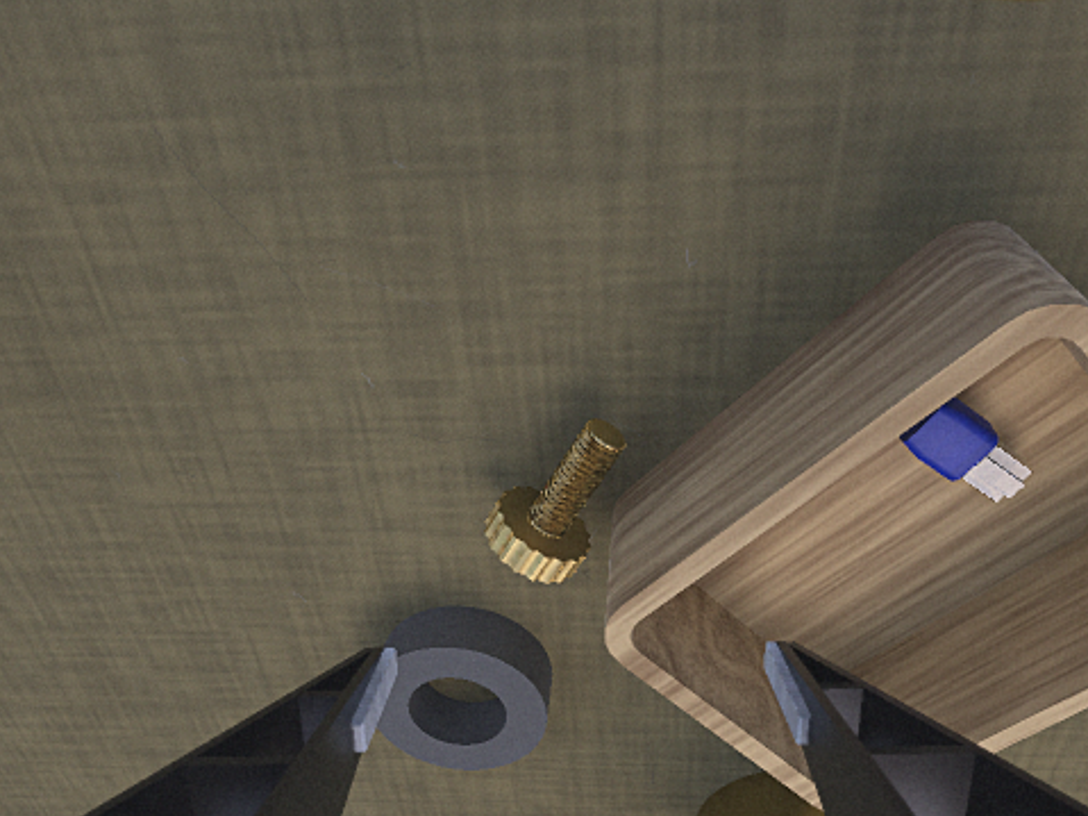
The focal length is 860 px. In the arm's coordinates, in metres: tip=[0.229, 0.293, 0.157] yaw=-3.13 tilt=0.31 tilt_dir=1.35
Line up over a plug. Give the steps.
Plug: at (966, 451)
Where the gripper would land: (606, 387)
Error right in the picture ≈ 0.091 m
Error up in the picture ≈ -0.007 m
Picture right, in the arm's axes = (cos(yaw), sin(yaw)) = (cos(-3.13), sin(-3.13)) = (-1.000, -0.012)
Picture up, in the arm's axes = (-sin(yaw), cos(yaw)) = (0.012, -1.000)
Move = error right · picture right + error up · picture up = 0.091 · (-1.000, -0.012) + (-0.007) · (0.012, -1.000) = (-0.091, 0.006) m
Goal = tip + move = (0.229, 0.293) + (-0.091, 0.006) = (0.138, 0.299) m
Distance to move = √((-0.091)² + 0.006²) = 0.091 m
Lined up already (within 0.02 m)? 0.091 ≥ 0.02, so no
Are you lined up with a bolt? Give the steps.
Bolt: at (546, 519)
Where the gripper would land: (606, 387)
Error right in the picture ≈ -0.014 m
Error up in the picture ≈ -0.030 m
Picture right, in the arm's axes = (cos(yaw), sin(yaw)) = (cos(-3.13), sin(-3.13)) = (-1.000, -0.012)
Picture up, in the arm's axes = (-sin(yaw), cos(yaw)) = (0.012, -1.000)
Move = error right · picture right + error up · picture up = -0.014 · (-1.000, -0.012) + (-0.030) · (0.012, -1.000) = (0.014, 0.030) m
Goal = tip + move = (0.229, 0.293) + (0.014, 0.030) = (0.243, 0.323) m
Distance to move = √(0.014² + 0.030²) = 0.033 m
Lined up (within 0.02 m)? 0.033 ≥ 0.02, so no
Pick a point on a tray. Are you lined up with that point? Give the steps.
Tray: at (923, 544)
Where the gripper would land: (606, 387)
Error right in the picture ≈ 0.092 m
Error up in the picture ≈ -0.046 m
Picture right, in the arm's axes = (cos(yaw), sin(yaw)) = (cos(-3.13), sin(-3.13)) = (-1.000, -0.012)
Picture up, in the arm's axes = (-sin(yaw), cos(yaw)) = (0.012, -1.000)
Move = error right · picture right + error up · picture up = 0.092 · (-1.000, -0.012) + (-0.046) · (0.012, -1.000) = (-0.093, 0.045) m
Goal = tip + move = (0.229, 0.293) + (-0.093, 0.045) = (0.136, 0.338) m
Distance to move = √((-0.093)² + 0.045²) = 0.103 m
Lined up (within 0.02 m)? 0.103 ≥ 0.02, so no
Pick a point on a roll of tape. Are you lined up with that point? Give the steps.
Roll of tape: at (478, 658)
Where the gripper would land: (606, 387)
Error right in the picture ≈ -0.037 m
Error up in the picture ≈ -0.083 m
Picture right, in the arm's axes = (cos(yaw), sin(yaw)) = (cos(-3.13), sin(-3.13)) = (-1.000, -0.012)
Picture up, in the arm's axes = (-sin(yaw), cos(yaw)) = (0.012, -1.000)
Move = error right · picture right + error up · picture up = -0.037 · (-1.000, -0.012) + (-0.083) · (0.012, -1.000) = (0.036, 0.083) m
Goal = tip + move = (0.229, 0.293) + (0.036, 0.083) = (0.265, 0.376) m
Distance to move = √(0.036² + 0.083²) = 0.090 m
Lined up (within 0.02 m)? 0.090 ≥ 0.02, so no
